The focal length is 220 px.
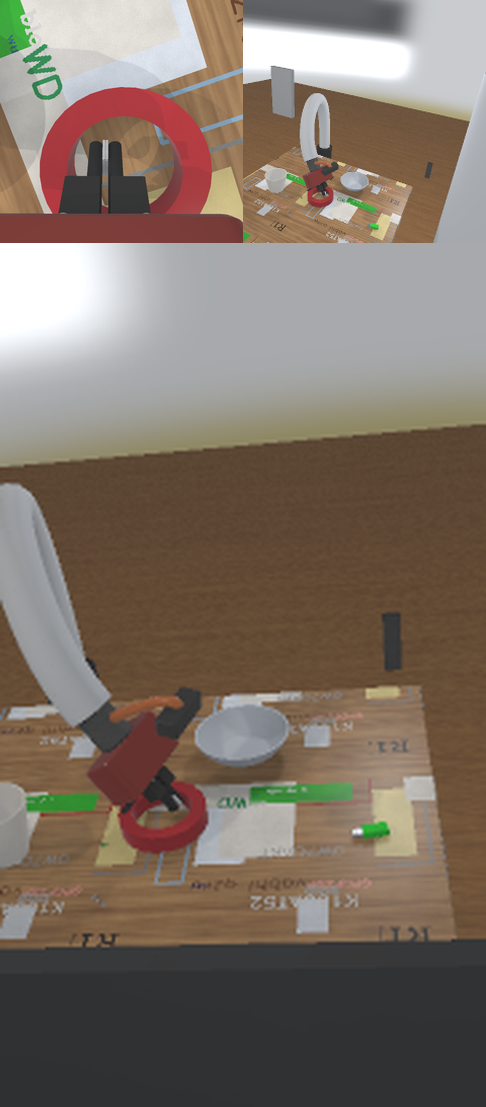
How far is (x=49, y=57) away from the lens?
160 millimetres

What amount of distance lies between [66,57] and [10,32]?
4.5 cm

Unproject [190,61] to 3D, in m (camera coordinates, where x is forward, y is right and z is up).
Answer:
(0.161, 0.049, 0.043)

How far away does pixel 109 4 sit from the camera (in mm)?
157

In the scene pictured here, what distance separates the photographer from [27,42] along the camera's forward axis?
159 millimetres

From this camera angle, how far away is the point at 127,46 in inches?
6.29

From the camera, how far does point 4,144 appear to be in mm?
168

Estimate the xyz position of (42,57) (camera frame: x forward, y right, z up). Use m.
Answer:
(0.160, -0.058, 0.047)

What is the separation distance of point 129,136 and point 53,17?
0.339ft

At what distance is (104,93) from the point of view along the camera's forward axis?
5.49 inches

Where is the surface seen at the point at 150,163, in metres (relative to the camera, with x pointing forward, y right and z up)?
(0.169, 0.022, -0.032)

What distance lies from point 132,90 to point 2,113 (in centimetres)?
10.2

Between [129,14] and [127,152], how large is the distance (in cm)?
10.0

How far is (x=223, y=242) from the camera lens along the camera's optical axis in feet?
0.262

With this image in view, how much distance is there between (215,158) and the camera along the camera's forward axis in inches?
6.62

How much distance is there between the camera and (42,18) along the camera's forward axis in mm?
158

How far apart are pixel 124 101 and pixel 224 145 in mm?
85
